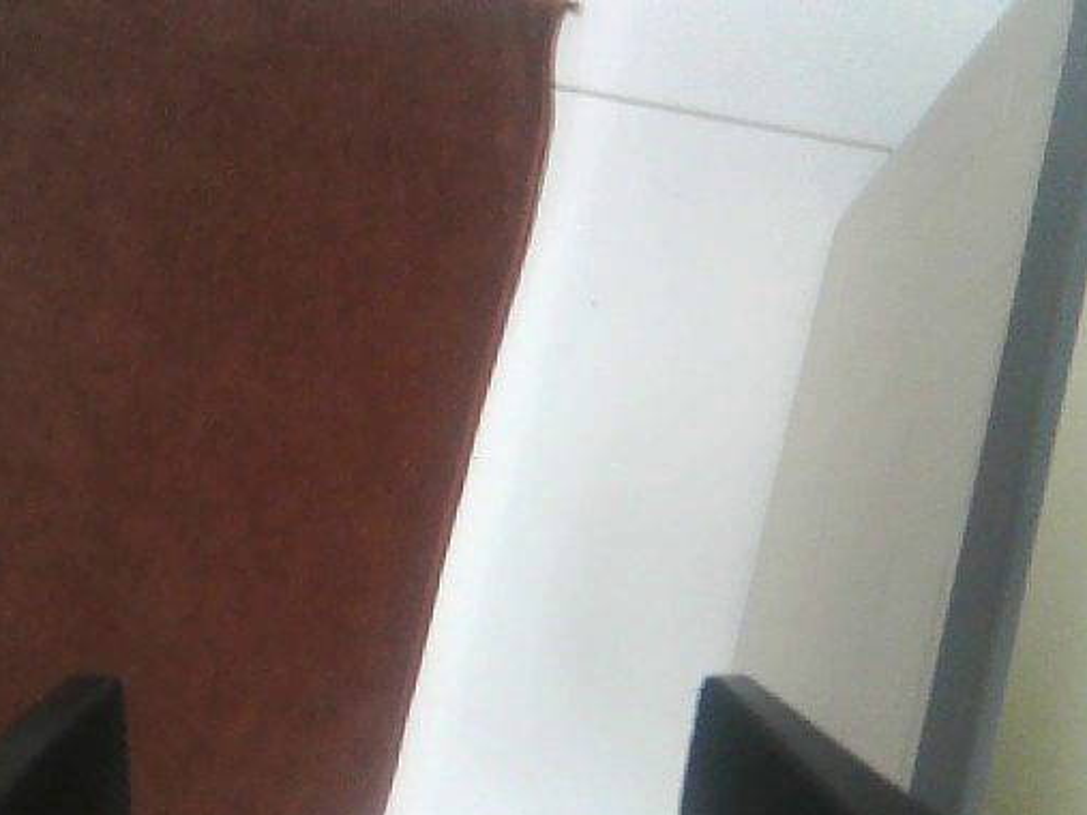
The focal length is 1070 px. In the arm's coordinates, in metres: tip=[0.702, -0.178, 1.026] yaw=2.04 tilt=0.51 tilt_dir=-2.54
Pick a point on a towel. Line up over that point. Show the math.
Towel: at (86, 430)
Going straight down, the gripper lands at: (444, 666)
Offset right in the picture ≈ -0.132 m
Offset up in the picture ≈ 0.087 m
Picture right, in the arm's axes = (cos(yaw), sin(yaw)) = (cos(2.04), sin(2.04)) = (-0.452, 0.892)
Picture up, in the arm's axes = (-sin(yaw), cos(yaw)) = (-0.892, -0.452)
Move = offset right × picture right + offset up × picture up = -0.132 × (-0.452, 0.892) + 0.087 × (-0.892, -0.452) = (-0.018, -0.157) m
Target = tip + move = (0.702, -0.178) + (-0.018, -0.157) = (0.684, -0.335) m
Length of the move = √((-0.018)² + (-0.157)²) = 0.158 m
Lined up to begin with (within 0.02 m)? 0.158 ≥ 0.02, so no
